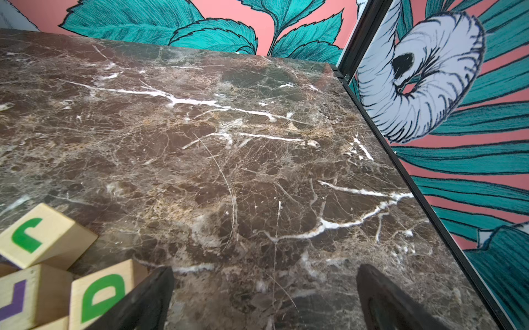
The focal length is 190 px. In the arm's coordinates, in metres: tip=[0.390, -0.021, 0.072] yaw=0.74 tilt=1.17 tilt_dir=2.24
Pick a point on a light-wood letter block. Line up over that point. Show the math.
Light-wood letter block: pixel (46, 238)
Going straight down, the gripper lands at: (249, 294)
Gap right in the image ≈ -0.129 m
Gap up in the image ≈ 0.019 m
Image right, in the arm's axes = (cos(yaw), sin(yaw)) = (cos(0.74), sin(0.74)) = (0.738, 0.674)
Image up, in the arm's axes = (-sin(yaw), cos(yaw)) = (-0.674, 0.738)
Move = gap right * image right + gap up * image up = -0.129 * (0.738, 0.674) + 0.019 * (-0.674, 0.738) = (-0.108, -0.073) m
Goal = tip + move = (0.390, -0.021) + (-0.108, -0.073) = (0.282, -0.094) m
Length of the move = sqrt((-0.108)^2 + (-0.073)^2) = 0.130 m
Lined up to begin with (within 0.02 m)? 0.130 >= 0.02, so no
